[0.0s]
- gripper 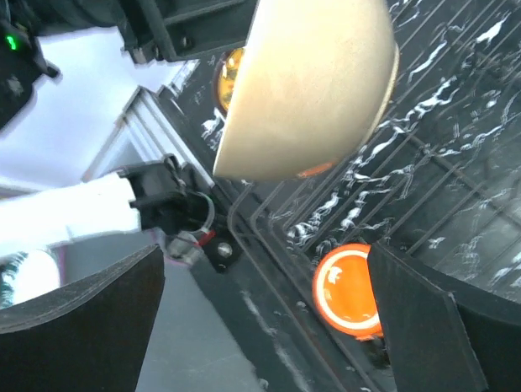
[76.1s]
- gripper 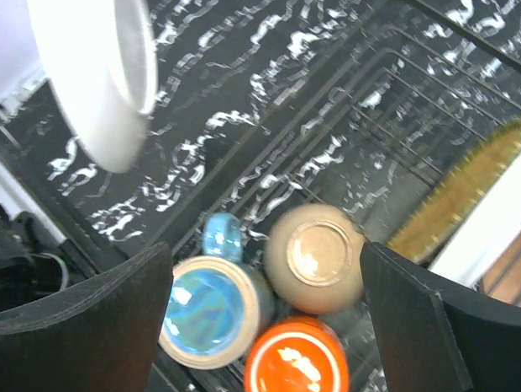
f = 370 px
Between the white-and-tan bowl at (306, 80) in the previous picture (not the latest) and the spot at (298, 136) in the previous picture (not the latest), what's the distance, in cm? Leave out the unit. 2
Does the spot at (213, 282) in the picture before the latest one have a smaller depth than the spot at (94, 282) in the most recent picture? nope
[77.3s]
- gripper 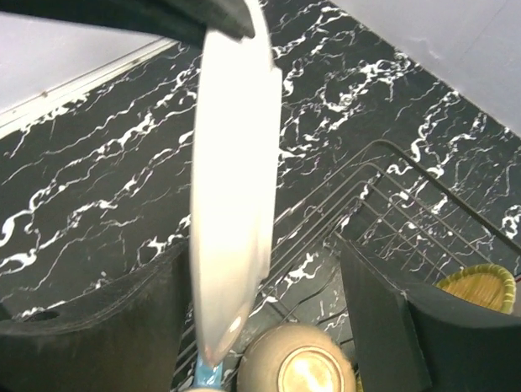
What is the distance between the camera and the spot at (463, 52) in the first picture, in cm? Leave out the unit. 42
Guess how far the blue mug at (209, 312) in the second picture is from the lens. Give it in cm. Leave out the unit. 28
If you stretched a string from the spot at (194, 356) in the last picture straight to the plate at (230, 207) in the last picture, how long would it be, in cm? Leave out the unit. 32
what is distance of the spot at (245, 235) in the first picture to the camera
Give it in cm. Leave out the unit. 54
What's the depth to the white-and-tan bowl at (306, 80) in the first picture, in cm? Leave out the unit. 12
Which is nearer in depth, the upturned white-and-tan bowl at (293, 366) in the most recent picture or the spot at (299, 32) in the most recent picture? upturned white-and-tan bowl at (293, 366) in the most recent picture
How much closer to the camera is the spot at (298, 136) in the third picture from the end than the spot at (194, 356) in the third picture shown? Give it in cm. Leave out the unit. 25
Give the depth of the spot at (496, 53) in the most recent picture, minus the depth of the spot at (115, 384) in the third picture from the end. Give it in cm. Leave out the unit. 46
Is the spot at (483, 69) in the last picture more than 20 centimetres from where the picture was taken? yep
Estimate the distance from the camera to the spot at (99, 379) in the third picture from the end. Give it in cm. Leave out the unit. 9
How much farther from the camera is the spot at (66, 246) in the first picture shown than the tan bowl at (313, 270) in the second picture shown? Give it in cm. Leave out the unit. 48
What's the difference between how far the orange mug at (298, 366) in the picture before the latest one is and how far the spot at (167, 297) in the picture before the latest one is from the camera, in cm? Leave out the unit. 14
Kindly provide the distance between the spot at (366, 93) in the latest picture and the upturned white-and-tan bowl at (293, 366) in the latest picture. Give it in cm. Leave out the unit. 45
